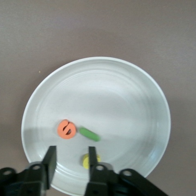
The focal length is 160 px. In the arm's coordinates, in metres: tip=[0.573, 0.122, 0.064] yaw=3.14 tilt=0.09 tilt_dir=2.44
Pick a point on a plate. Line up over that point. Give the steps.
Plate: pixel (123, 98)
Going straight down, the gripper lands at: (72, 135)
Offset right in the picture ≈ 0.072 m
Offset up in the picture ≈ 0.049 m
Picture right, in the arm's axes = (cos(yaw), sin(yaw)) = (cos(3.14), sin(3.14)) = (-1.000, 0.002)
Picture up, in the arm's axes = (-sin(yaw), cos(yaw)) = (-0.002, -1.000)
Move = offset right × picture right + offset up × picture up = 0.072 × (-1.000, 0.002) + 0.049 × (-0.002, -1.000) = (-0.072, -0.049) m
Target = tip + move = (0.573, 0.122) + (-0.072, -0.049) = (0.501, 0.073) m
Distance to move = √((-0.072)² + (-0.049)²) = 0.087 m
Already lined up (within 0.02 m)? 0.087 ≥ 0.02, so no
